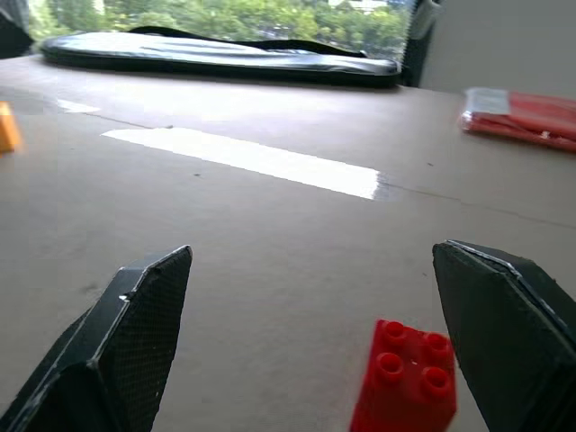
the depth at the red cube at pixel (407,381) (millimetres)? Format: JSON
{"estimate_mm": 123}

the depth at the spot at (315,371) (millimetres)? Format: JSON
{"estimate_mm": 159}

the depth at the spot at (477,290) (millimetres)? Format: JSON
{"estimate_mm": 78}

the depth at the spot at (121,126) (millimetres)? Format: JSON
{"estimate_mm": 402}

